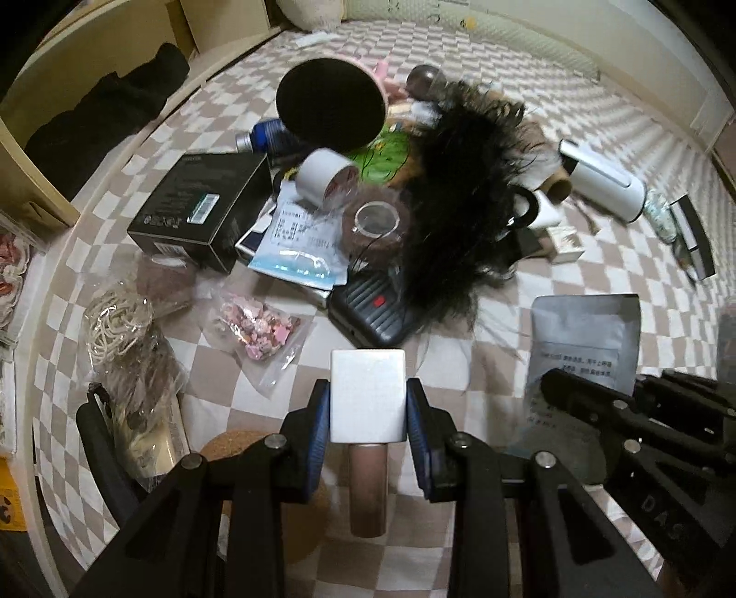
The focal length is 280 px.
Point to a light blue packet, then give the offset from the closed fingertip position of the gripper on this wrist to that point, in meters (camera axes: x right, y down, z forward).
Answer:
(299, 262), offset (-0.047, -0.074, 0.069)

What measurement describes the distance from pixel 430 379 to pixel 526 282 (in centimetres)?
12.7

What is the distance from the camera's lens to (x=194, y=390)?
0.585 feet

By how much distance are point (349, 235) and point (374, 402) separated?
126 mm

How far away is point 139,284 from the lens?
0.576ft

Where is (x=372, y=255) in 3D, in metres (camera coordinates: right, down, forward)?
(0.005, -0.042, 0.194)

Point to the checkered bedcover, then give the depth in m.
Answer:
(575, 285), 0.216 m

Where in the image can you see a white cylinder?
(603, 182)

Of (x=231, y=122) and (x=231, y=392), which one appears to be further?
(x=231, y=122)

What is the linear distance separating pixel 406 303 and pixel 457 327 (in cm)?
4.7

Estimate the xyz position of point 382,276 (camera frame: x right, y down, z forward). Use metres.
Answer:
(0.012, -0.029, 0.203)

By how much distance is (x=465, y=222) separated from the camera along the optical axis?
17.6 cm

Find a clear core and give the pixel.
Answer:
(375, 226)

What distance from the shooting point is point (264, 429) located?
17.0 centimetres

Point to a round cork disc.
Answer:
(239, 449)

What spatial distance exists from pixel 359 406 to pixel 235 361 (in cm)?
12.4

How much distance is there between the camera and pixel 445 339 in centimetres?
20.4

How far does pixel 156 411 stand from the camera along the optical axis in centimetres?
14.7

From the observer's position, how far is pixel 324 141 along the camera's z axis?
0.234 meters

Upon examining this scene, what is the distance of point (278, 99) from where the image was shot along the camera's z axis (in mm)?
197

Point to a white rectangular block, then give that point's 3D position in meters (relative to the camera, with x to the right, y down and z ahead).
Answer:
[368,396], at (0.001, 0.031, 0.108)

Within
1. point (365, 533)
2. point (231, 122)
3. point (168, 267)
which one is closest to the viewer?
point (365, 533)

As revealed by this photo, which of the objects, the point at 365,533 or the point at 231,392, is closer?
the point at 365,533
